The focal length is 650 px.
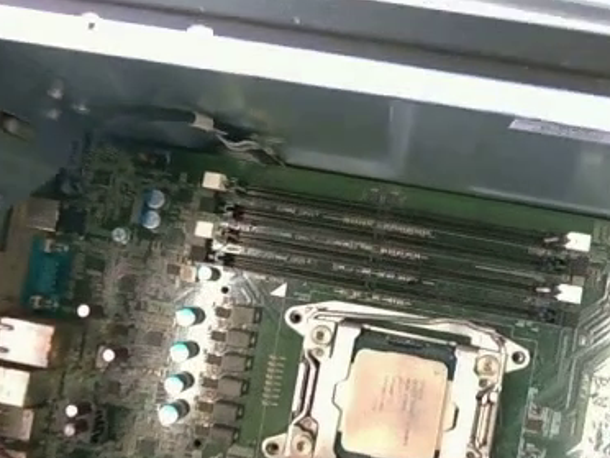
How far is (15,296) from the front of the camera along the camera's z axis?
10.76 inches

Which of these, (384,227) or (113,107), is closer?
(113,107)

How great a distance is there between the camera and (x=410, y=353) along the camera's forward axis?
10.39 inches

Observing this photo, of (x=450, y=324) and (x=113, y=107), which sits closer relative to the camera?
(x=113, y=107)

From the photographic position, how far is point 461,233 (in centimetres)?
27.0

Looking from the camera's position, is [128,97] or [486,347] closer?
[128,97]

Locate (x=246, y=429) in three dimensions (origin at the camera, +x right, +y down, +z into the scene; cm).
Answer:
(-2.5, 8.5, 27.4)

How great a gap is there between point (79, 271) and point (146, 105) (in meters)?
0.092

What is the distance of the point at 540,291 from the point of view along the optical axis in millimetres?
264

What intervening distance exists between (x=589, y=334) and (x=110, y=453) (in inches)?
8.25

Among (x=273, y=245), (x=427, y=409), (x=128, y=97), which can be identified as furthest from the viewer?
(x=273, y=245)

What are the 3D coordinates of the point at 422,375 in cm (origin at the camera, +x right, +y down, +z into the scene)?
(4.8, 5.9, 26.0)

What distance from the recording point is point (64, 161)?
0.815 feet

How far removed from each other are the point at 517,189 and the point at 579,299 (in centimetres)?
5.7

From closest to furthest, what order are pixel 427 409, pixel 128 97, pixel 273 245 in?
pixel 128 97, pixel 427 409, pixel 273 245

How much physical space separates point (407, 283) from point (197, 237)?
0.301ft

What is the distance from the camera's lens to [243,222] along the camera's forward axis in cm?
28.1

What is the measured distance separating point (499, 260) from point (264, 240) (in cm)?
9.9

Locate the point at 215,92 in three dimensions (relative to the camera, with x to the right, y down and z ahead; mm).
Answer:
(-28, -43, 212)

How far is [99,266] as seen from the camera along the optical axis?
288mm

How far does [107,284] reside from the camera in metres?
0.287

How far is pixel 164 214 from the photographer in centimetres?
28.7

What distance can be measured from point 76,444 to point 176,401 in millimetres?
48
